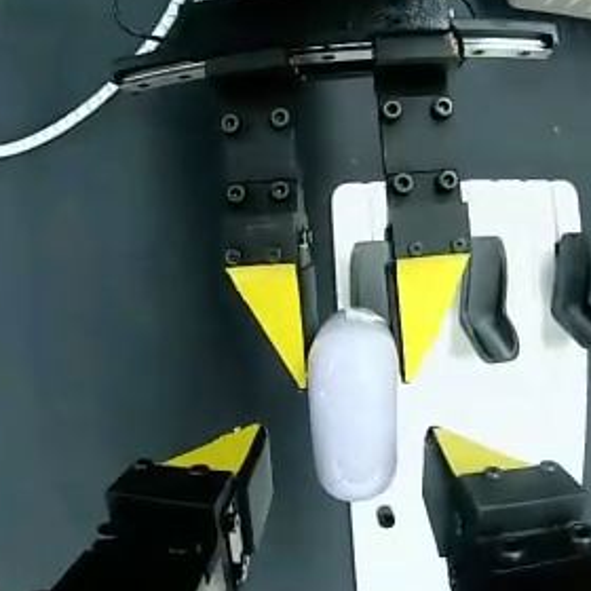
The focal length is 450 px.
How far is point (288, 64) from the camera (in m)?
0.112
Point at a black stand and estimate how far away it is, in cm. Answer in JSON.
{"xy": [486, 300], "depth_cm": 22.8}
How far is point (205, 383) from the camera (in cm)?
25.1
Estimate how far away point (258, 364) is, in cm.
25.4
